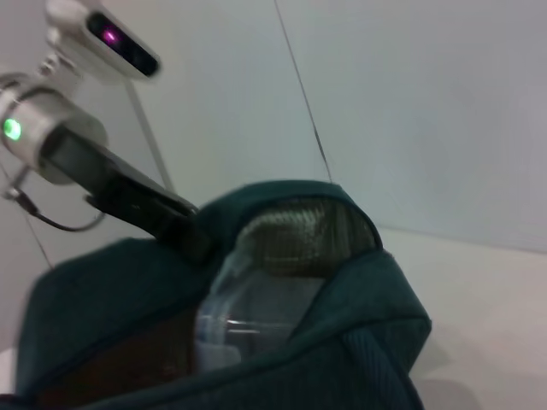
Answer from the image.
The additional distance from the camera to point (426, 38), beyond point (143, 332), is 8.9 inches.
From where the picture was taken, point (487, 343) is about 15.5 inches away.
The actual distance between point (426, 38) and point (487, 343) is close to 11.3 inches.
